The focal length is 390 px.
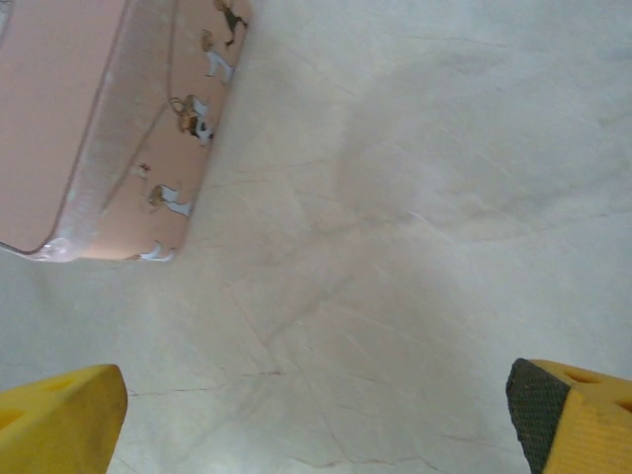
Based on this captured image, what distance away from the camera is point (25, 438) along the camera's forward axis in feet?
0.208

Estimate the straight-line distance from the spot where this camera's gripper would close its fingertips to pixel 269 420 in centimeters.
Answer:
14.0

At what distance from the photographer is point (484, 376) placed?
0.188 metres

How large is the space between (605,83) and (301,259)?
0.174 metres

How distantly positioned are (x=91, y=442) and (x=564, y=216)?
0.205 metres

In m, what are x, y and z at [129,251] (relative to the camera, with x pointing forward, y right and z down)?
(0.200, -0.094, 0.007)

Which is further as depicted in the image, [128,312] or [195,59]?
[128,312]

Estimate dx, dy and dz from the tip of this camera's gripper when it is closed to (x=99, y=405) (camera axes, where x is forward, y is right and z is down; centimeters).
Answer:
(-0.9, -4.8, 0.1)

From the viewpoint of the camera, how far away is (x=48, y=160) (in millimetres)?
162

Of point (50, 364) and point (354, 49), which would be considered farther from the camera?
point (50, 364)

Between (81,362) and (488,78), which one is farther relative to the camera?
(81,362)

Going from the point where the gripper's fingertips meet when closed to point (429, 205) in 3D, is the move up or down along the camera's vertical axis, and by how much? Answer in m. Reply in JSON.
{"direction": "up", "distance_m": 0.052}

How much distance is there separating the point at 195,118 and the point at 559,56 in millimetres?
192

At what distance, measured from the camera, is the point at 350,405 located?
20.3 centimetres

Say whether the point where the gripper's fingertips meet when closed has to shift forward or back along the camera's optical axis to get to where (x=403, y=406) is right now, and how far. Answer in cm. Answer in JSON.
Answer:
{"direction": "forward", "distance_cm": 10.3}

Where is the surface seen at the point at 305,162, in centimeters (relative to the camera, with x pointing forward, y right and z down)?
(22.2, -0.3, -4.3)

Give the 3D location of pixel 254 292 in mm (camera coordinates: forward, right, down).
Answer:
(223, -33, 31)

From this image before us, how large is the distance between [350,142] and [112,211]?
0.417 feet

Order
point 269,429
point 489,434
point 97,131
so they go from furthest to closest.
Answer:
point 269,429 → point 489,434 → point 97,131

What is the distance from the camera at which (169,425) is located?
0.756 feet

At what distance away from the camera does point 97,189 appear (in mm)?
169

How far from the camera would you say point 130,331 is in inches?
9.59

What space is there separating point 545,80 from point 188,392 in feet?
0.848

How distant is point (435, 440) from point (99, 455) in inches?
6.33

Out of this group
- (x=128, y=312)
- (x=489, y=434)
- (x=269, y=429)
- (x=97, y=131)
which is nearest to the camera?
(x=97, y=131)

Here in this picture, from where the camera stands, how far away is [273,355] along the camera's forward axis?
0.217m

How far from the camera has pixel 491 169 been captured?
19.6cm
